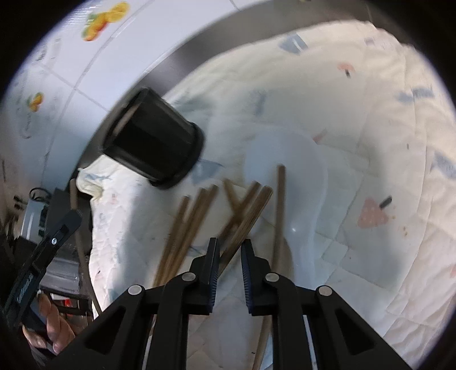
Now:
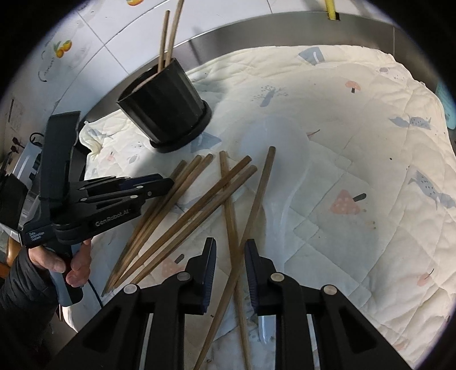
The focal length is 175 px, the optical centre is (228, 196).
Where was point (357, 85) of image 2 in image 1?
[349, 66]
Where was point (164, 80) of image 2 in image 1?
[143, 115]
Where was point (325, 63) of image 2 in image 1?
[309, 49]
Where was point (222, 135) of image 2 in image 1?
[222, 159]
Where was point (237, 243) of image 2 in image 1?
hidden
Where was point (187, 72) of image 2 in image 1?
[166, 95]
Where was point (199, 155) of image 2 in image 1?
[202, 187]
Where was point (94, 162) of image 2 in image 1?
[99, 207]
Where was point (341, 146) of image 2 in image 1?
[354, 144]
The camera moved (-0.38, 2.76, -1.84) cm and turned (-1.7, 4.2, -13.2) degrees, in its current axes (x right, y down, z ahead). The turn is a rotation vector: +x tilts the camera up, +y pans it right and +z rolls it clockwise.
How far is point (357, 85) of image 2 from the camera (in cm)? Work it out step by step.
In image 1: (349, 66)
Lens distortion: too large to triangulate
Depth by eye: about 17.2 cm
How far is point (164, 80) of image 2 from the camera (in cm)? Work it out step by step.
In image 1: (143, 115)
Lens distortion: too large to triangulate
Depth by eye: about 16.3 cm
